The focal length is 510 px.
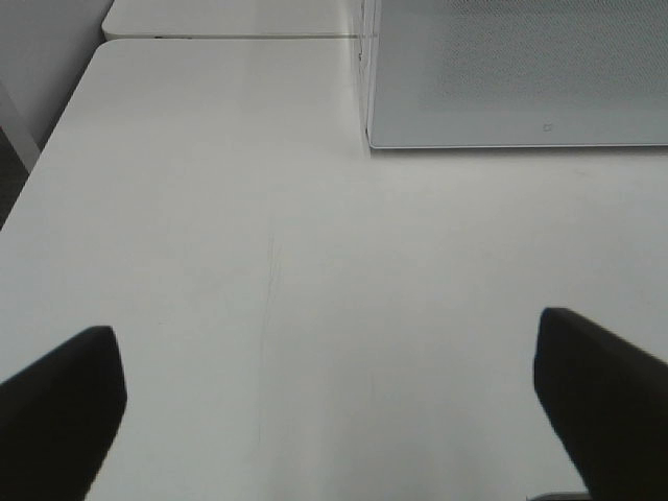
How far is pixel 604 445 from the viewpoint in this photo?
97 mm

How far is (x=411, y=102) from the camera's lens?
0.489 meters

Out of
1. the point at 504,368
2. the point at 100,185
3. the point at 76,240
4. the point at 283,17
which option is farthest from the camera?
the point at 283,17

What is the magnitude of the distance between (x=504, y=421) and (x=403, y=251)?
16.2cm

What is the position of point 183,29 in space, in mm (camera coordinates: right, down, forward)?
(-206, -274, 718)

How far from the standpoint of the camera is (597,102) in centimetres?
49.8

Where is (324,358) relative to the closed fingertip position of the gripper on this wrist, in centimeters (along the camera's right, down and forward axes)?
(-0.6, 6.8, 27.2)

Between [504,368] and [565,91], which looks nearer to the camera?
[504,368]

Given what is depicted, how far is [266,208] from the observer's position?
497mm

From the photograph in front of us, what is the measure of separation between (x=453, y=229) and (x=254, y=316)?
0.652 feet

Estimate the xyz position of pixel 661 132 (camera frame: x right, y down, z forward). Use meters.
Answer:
(0.334, -0.097, 0.528)

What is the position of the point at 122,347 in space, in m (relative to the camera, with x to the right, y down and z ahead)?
(-0.162, 0.092, 0.401)

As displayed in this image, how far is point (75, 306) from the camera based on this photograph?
0.425m

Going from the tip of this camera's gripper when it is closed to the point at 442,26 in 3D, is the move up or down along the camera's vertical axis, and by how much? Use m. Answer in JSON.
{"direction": "up", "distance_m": 0.201}

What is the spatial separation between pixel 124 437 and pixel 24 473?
1.001 feet

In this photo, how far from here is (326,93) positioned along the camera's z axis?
0.620 m

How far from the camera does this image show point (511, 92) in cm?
48.7

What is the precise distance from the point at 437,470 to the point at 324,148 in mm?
333

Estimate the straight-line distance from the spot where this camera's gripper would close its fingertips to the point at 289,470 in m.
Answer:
0.256

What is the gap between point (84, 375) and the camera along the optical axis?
103 mm

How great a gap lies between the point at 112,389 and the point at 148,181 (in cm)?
43.9

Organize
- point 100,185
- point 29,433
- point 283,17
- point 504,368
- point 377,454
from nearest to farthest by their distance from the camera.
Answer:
1. point 29,433
2. point 377,454
3. point 504,368
4. point 100,185
5. point 283,17

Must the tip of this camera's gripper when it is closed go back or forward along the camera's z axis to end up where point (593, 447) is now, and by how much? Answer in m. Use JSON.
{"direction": "back", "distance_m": 0.020}

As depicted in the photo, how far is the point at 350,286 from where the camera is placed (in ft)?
1.433

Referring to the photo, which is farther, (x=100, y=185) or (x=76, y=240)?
(x=100, y=185)

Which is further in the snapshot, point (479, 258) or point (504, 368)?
point (479, 258)

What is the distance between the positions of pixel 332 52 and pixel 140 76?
0.804ft
